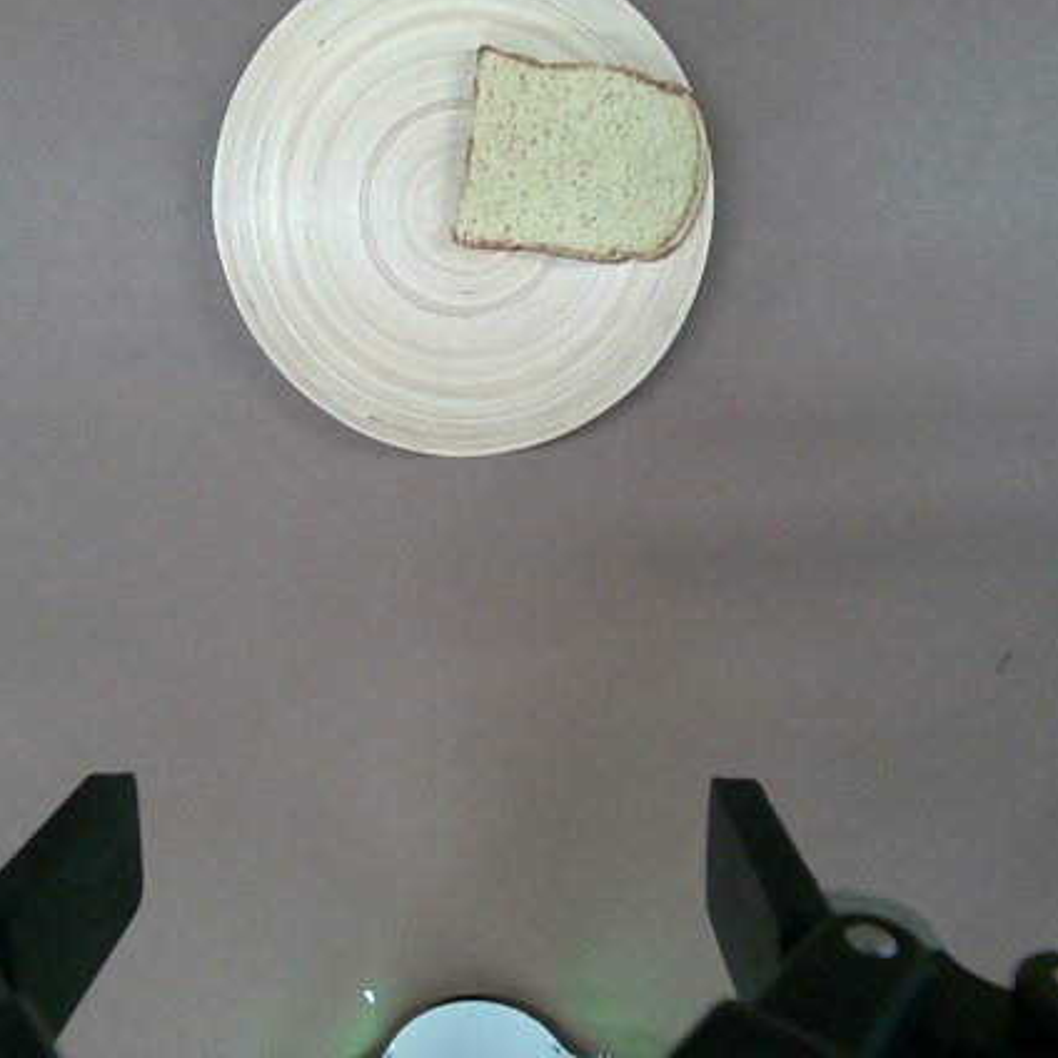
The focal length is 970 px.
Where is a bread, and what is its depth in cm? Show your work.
Position in the image: (585, 153)
Edge pixels: (467, 145), (707, 179)
Size in the image = √((707 - 467)² + (179 - 145)²) = 242 px
Actual size ≈ 14.5 cm
Distance = focal length × actual size / size in the image = 970 × 14.5 / 242 = 58.1 cm
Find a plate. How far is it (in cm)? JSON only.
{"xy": [445, 348], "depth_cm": 61.8}
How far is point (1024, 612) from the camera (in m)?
0.66
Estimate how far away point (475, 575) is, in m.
0.66
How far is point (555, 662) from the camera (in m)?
0.67
